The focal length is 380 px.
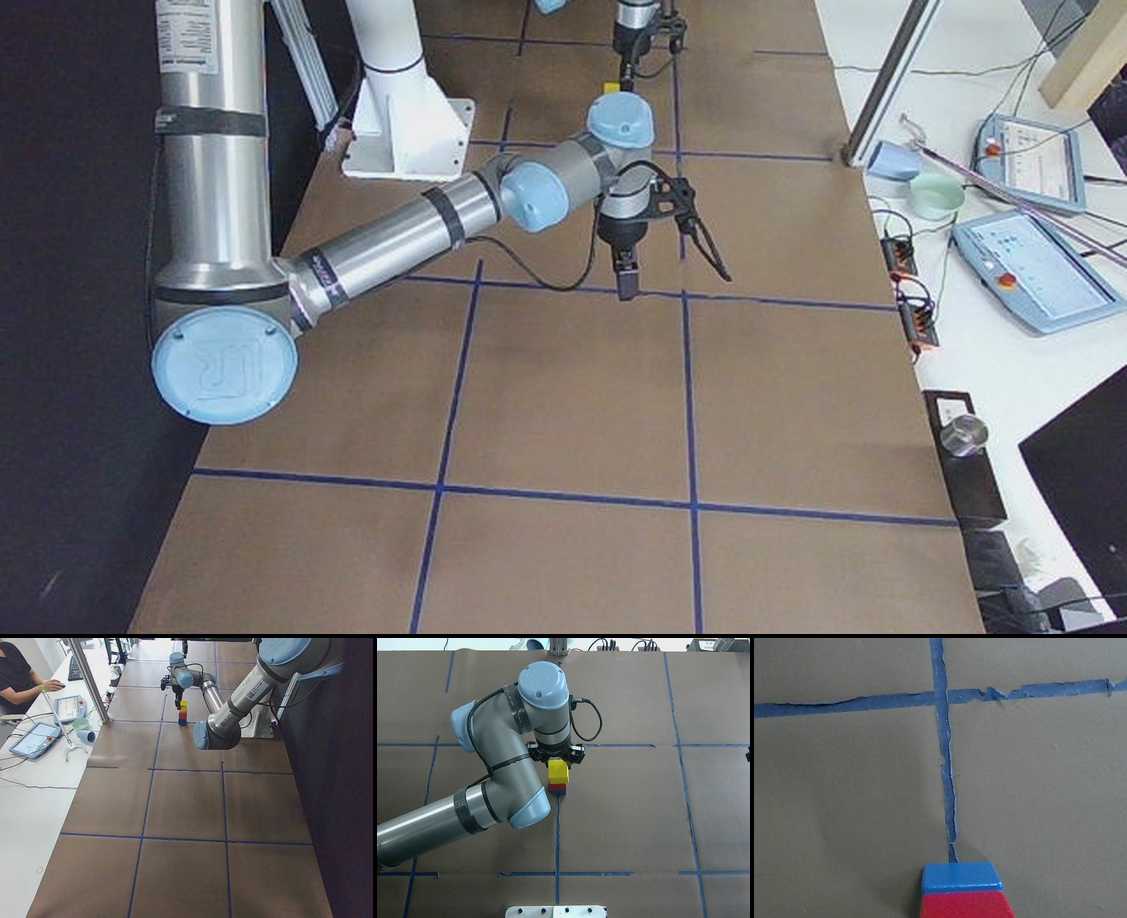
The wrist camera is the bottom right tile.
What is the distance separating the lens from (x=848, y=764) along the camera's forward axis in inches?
10.85

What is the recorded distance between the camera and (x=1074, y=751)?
10.99 inches

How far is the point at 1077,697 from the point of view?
27.7cm

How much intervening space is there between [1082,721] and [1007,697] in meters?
0.059

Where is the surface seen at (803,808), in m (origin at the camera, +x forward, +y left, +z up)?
(0.276, 0.097, -0.021)

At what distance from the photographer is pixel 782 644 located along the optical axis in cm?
27.0

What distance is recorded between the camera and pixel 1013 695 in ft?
0.906

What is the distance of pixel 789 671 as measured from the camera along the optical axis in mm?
271

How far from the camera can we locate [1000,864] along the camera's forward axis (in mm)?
282

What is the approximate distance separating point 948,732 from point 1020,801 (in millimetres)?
74

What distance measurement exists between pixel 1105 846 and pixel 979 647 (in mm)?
176

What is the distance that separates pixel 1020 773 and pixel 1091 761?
0.178 feet

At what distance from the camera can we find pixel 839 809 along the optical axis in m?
0.277

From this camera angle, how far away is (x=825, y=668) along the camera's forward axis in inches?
10.70

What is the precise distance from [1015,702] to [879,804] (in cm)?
12.4

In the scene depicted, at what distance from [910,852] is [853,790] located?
0.200 feet

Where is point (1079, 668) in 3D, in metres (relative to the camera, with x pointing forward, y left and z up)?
(0.276, -0.103, 0.081)

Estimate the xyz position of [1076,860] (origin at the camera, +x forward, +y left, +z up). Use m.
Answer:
(0.283, -0.103, -0.063)
